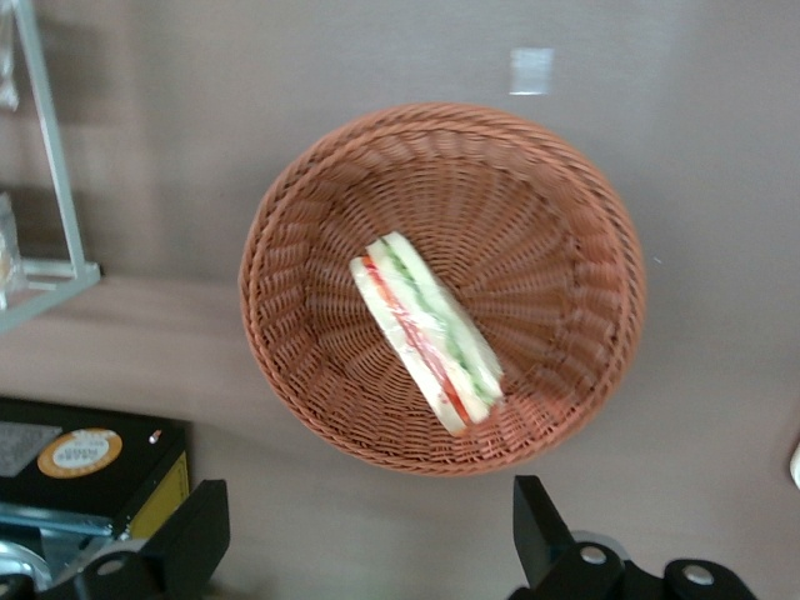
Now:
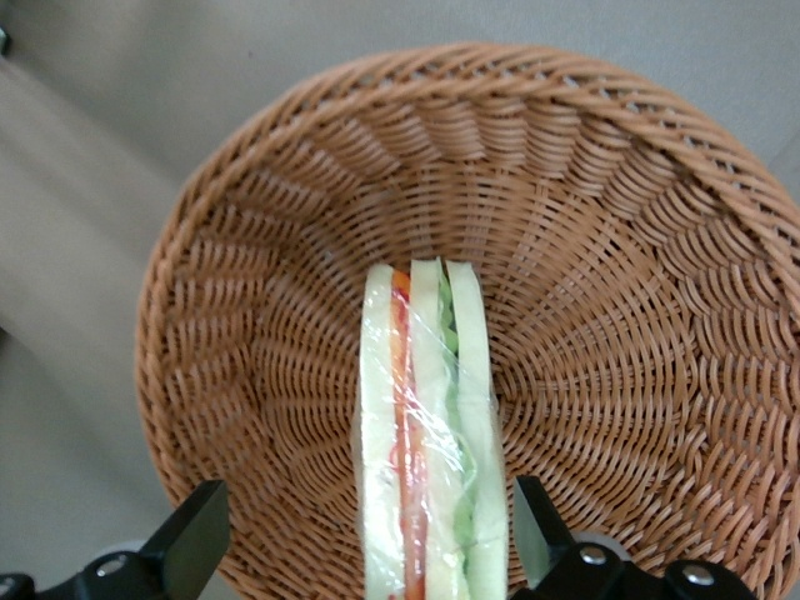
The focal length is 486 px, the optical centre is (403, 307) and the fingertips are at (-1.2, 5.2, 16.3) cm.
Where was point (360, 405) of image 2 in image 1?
[379, 325]
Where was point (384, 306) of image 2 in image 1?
[365, 278]
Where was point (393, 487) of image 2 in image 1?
[415, 353]
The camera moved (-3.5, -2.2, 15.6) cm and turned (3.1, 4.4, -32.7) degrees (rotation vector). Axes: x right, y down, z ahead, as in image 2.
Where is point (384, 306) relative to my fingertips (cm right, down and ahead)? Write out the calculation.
Match in image 1: (365, 278)
Lens distortion: small
With the camera's turn undone = (365, 278) rotated by (-3.1, -4.4, 32.7) degrees = (344, 276)
Shift in x = 344 - 384 = -40 px
Pixels from centre = 344 - 403 = -59 px
Depth = (focal length * move right - pixels from centre * move ahead) / shift = (486 * (-3.5) - (-59) * 15.6) / (-40) = (-1701 - (-920.4)) / (-40) = -780.6 / (-40) = 19.5 cm
Right of the camera = (x - centre x) * depth / focal length = (384 - 403) * 19.5 / 486 = -0.8 cm
Down from the camera = (y - centre y) * depth / focal length = (306 - 307) * 19.5 / 486 = 0.0 cm
Offset = (right, down, depth) - fingertips = (-0.8, 0.0, 19.5) - (-1.2, 5.2, 16.3) = (0.4, -5.2, 3.2) cm
Between the fingers? no
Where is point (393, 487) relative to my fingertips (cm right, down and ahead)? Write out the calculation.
Match in image 1: (415, 353)
Lens distortion: small
With the camera's turn undone = (415, 353) rotated by (-3.1, -4.4, 32.7) degrees = (345, 367)
Shift in y = 367 - 487 = -120 px
Pixels from centre = 367 - 307 = 60 px
Depth = (focal length * move down - pixels from centre * move ahead) / shift = (486 * (-2.2) - 60 * 15.6) / (-120) = (-1069.2 - 936) / (-120) = -2005.2 / (-120) = 16.7 cm
Right of the camera = (x - centre x) * depth / focal length = (393 - 403) * 16.7 / 486 = -0.3 cm
Down from the camera = (y - centre y) * depth / focal length = (487 - 307) * 16.7 / 486 = 6.2 cm
Offset = (right, down, depth) - fingertips = (-0.3, 6.2, 16.7) - (-1.2, 5.2, 16.3) = (0.9, 1.0, 0.4) cm
Between the fingers? maybe
